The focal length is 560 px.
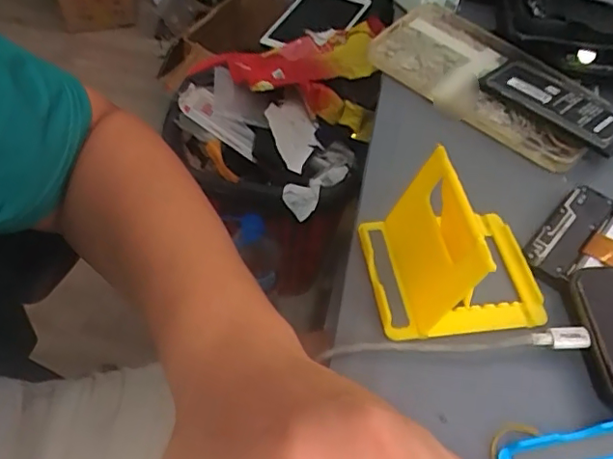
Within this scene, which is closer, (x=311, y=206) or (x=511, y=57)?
(x=511, y=57)

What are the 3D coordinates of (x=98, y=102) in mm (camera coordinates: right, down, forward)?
(-142, -87, 380)

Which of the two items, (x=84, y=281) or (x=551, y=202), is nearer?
(x=551, y=202)

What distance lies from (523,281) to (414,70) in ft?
0.61

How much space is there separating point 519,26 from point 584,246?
177mm

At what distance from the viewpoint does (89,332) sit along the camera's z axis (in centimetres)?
104.9

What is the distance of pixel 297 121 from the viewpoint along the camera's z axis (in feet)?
2.92

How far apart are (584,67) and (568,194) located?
0.11 m

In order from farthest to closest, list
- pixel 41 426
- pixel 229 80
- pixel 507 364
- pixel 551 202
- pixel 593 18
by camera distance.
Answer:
pixel 229 80
pixel 41 426
pixel 593 18
pixel 551 202
pixel 507 364

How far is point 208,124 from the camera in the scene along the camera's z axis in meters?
0.81

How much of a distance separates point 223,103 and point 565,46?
0.58 meters

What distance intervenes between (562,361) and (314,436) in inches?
6.40

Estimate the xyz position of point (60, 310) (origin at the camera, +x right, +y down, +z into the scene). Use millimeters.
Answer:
(-473, 155, 1069)

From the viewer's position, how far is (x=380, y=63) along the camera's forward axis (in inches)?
15.75

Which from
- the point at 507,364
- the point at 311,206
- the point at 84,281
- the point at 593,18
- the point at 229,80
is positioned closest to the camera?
the point at 507,364

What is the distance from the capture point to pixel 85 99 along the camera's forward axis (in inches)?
14.19

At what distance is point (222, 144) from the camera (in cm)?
81.0

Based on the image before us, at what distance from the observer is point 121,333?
1033 millimetres

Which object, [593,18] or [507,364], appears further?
[593,18]

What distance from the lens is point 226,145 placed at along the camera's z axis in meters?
0.82

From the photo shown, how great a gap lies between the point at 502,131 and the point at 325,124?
542 mm

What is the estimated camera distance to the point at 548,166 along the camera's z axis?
0.34 m

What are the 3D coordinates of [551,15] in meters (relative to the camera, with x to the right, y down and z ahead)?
(0.168, -0.147, 0.383)
